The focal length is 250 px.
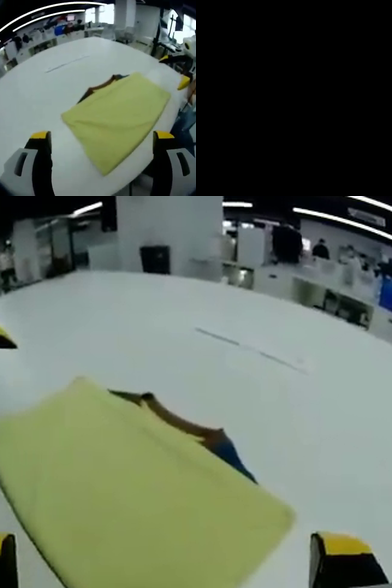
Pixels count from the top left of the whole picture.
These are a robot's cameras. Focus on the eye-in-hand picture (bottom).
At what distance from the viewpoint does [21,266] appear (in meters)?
3.99

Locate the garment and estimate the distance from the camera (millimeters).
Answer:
[137, 504], 218 millimeters

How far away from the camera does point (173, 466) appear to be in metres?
0.26

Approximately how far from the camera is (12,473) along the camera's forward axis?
0.738ft

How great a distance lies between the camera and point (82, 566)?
157 millimetres

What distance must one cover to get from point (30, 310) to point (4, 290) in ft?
15.77

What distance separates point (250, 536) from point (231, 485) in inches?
2.37

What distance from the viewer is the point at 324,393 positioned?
414 mm

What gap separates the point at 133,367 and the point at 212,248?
2.51 m

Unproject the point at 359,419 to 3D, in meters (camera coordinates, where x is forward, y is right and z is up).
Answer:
(0.360, 0.275, -0.036)

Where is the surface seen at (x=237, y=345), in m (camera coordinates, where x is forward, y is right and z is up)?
(0.545, 0.091, 0.101)

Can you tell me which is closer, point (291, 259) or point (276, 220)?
point (291, 259)

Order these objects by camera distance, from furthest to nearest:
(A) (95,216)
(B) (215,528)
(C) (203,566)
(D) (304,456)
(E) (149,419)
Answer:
(A) (95,216)
(E) (149,419)
(D) (304,456)
(B) (215,528)
(C) (203,566)

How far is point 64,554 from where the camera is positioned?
0.16m

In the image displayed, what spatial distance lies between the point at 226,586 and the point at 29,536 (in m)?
0.18

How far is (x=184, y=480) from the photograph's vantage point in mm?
247

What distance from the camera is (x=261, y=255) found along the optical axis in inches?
86.07

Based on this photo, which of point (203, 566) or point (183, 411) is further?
point (183, 411)
